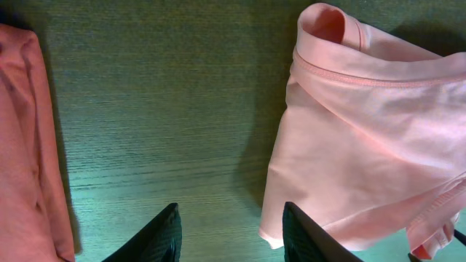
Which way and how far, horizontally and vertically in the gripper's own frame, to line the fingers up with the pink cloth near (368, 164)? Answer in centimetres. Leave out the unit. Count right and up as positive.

(10.1, -2.8)

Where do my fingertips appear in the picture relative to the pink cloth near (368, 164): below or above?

below

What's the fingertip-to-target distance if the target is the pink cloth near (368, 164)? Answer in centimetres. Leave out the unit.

13.0

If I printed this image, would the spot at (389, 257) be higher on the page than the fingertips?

no

